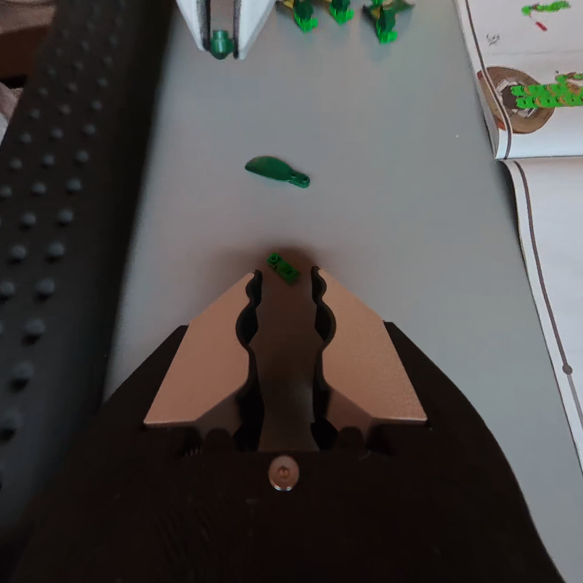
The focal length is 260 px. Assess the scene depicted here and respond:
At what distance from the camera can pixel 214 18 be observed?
0.758 ft

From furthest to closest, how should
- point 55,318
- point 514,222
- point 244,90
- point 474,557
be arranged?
point 244,90 → point 514,222 → point 55,318 → point 474,557

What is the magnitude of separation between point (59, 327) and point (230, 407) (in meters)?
0.121

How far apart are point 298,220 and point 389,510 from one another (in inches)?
5.93

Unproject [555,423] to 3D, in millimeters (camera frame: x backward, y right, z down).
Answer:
(-129, 131, 66)

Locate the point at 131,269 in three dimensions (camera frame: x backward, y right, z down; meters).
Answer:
(-0.162, -0.102, -0.014)

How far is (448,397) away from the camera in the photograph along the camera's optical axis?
6.9 centimetres

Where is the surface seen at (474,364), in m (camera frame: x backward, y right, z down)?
(-0.138, 0.098, 0.039)

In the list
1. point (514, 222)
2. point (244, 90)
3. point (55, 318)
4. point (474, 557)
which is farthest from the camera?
point (244, 90)

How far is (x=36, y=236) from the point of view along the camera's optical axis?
146mm

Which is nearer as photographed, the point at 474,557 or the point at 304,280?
the point at 474,557

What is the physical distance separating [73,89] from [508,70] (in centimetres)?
31.9

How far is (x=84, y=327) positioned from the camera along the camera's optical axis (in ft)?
0.438

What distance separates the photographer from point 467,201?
16.8 cm

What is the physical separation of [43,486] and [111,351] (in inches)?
2.47

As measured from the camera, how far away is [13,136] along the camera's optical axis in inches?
6.75

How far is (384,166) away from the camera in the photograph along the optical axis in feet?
0.585

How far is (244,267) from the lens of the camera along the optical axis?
0.526 feet

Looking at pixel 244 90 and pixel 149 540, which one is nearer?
pixel 149 540

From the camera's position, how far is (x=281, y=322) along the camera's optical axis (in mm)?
149

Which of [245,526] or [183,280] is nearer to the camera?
[245,526]

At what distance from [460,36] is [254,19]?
225mm

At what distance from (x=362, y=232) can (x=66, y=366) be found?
17.8cm
